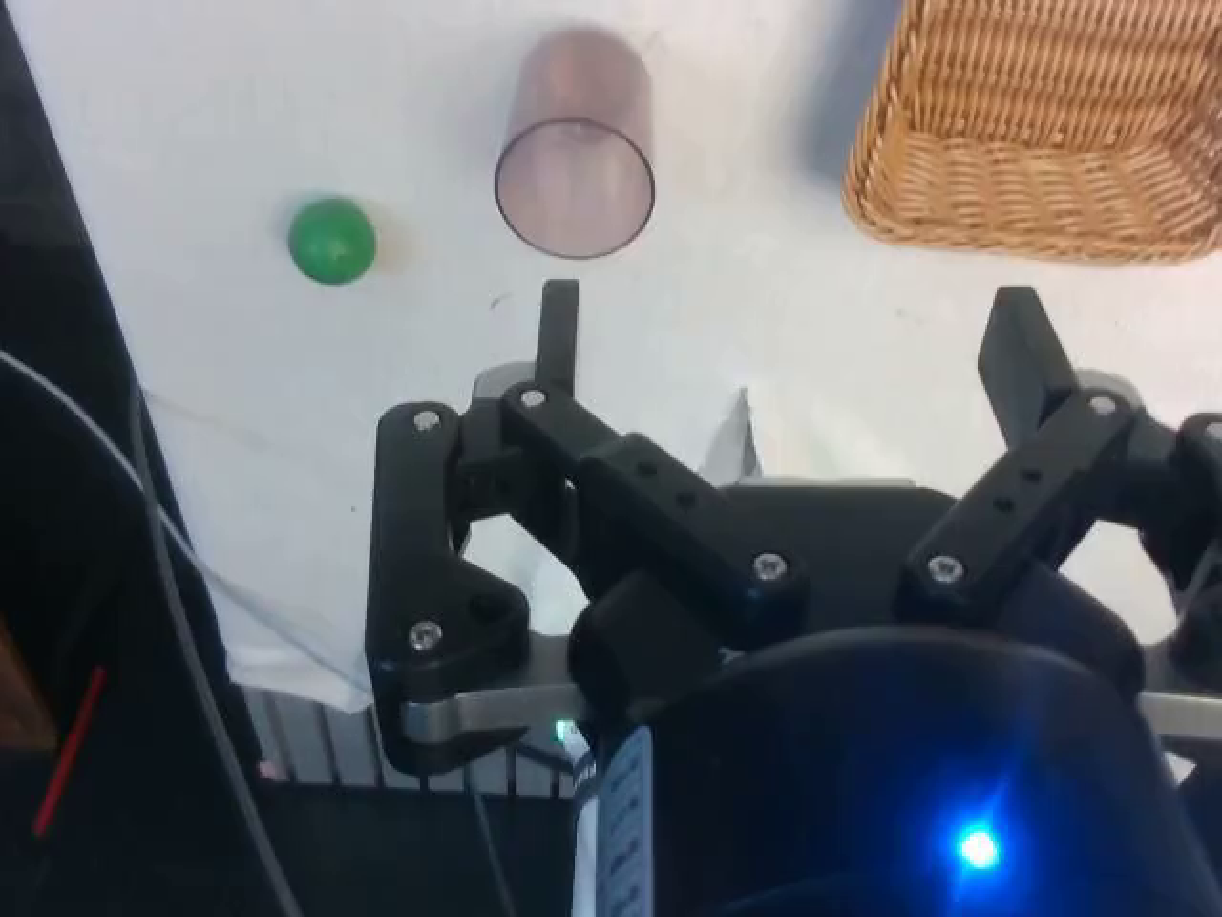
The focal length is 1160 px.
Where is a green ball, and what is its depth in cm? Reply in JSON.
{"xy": [333, 239], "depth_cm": 59.7}
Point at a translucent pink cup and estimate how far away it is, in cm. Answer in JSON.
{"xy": [573, 144], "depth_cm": 47.9}
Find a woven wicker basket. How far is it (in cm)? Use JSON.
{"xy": [1047, 119], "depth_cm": 55.4}
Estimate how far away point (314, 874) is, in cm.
103.6
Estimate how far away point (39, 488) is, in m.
1.262
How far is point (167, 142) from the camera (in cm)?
59.7
